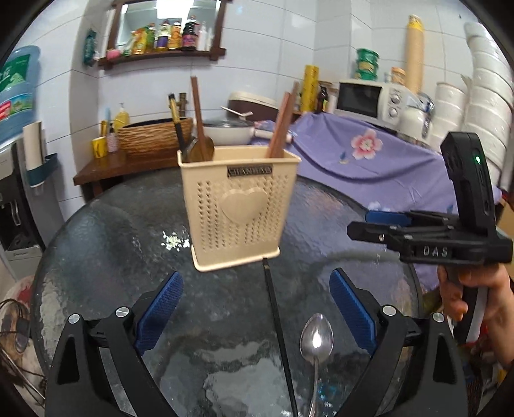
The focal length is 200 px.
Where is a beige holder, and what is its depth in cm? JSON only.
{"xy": [238, 194], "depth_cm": 22.0}
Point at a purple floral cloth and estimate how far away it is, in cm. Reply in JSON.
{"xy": [386, 173], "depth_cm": 66.3}
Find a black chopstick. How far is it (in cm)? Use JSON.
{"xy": [277, 323], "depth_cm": 20.9}
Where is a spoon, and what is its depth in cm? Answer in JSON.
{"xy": [316, 339], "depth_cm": 18.2}
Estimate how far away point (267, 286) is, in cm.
25.7
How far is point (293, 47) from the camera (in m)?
1.029
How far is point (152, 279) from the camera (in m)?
0.243
